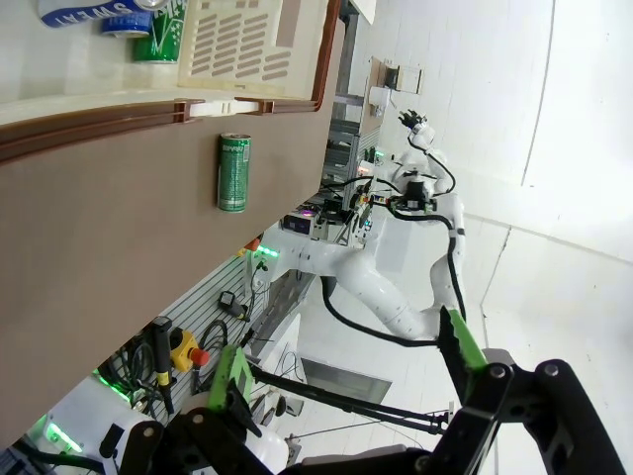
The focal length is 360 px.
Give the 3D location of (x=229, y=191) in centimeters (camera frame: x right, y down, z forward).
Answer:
(-14.7, -8.8, 59.3)

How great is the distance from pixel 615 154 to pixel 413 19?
10.312 feet

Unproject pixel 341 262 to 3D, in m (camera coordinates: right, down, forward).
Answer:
(0.075, 0.059, 1.079)

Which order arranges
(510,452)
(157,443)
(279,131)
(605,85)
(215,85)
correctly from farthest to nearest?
(605,85) → (510,452) → (279,131) → (215,85) → (157,443)

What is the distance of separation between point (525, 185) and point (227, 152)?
441.6cm

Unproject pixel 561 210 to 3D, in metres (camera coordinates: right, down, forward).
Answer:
(3.168, -0.425, 3.891)

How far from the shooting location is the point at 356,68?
4.10 metres

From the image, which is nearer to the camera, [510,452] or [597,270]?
[510,452]

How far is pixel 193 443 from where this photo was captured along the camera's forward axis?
8.6 cm

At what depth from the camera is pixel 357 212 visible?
307.9 cm

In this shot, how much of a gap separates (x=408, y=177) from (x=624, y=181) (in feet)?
14.76

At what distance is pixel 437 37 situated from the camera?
3660 mm

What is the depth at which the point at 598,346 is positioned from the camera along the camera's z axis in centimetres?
378.3

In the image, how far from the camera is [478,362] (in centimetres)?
10.0

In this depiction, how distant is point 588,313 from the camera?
163.63 inches

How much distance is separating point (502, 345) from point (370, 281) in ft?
12.43

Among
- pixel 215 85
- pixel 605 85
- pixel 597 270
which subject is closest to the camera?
pixel 215 85

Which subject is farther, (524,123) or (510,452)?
(524,123)

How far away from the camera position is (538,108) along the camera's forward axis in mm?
3585

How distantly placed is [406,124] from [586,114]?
279.7 centimetres

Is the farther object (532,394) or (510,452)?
(510,452)

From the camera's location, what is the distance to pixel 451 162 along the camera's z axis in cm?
414.9

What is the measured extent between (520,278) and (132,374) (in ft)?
16.12
